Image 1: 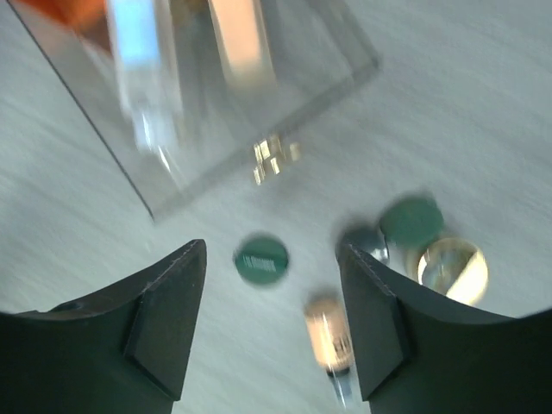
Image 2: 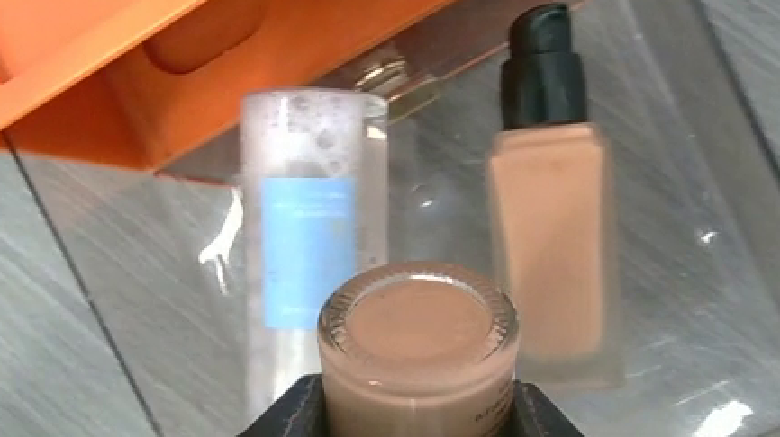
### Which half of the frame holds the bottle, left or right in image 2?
Right.

